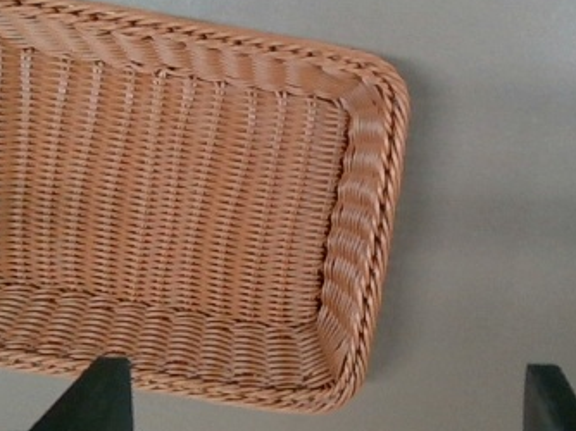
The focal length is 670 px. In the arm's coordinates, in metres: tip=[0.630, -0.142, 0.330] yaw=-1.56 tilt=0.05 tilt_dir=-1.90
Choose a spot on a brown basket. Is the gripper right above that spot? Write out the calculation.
Brown basket: at (375, 174)
Where the gripper would land: (335, 187)
Gap right in the image ≈ 0.026 m
Gap up in the image ≈ 0.014 m
Image right, in the arm's axes = (cos(yaw), sin(yaw)) = (cos(-1.56), sin(-1.56)) = (0.011, -1.000)
Image up, in the arm's axes = (-sin(yaw), cos(yaw)) = (1.000, 0.011)
Move = gap right · image right + gap up · image up = 0.026 · (0.011, -1.000) + 0.014 · (1.000, 0.011) = (0.014, -0.026) m
New position = tip + move = (0.630, -0.142) + (0.014, -0.026) = (0.644, -0.168) m
Distance to move = √(0.014² + (-0.026)²) = 0.030 m
Lined up (within 0.02 m)? 0.030 ≥ 0.02, so no
